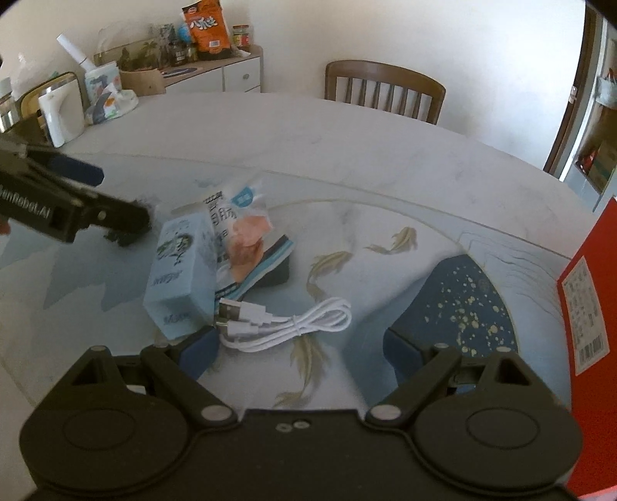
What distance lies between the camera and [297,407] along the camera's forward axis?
0.448ft

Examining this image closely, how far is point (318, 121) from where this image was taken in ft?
1.32

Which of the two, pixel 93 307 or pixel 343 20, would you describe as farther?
pixel 343 20

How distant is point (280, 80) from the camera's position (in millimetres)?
1028

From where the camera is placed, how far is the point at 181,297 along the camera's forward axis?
0.467 feet

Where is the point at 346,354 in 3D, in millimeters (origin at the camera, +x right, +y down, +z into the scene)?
(25, 52, 158)

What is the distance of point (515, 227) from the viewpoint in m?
0.25

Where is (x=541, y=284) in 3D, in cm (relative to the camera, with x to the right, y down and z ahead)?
(22.3, 1.8, 20.0)

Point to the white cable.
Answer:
(285,322)

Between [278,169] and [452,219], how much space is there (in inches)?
7.33

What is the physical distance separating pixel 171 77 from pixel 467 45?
3.301ft

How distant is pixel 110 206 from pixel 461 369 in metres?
0.18

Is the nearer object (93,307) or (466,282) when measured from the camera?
(93,307)

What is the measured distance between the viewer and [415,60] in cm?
80.9

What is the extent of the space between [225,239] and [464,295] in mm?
179

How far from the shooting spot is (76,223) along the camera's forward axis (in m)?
0.10

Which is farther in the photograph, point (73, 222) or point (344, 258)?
point (344, 258)

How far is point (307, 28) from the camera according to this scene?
2.724ft
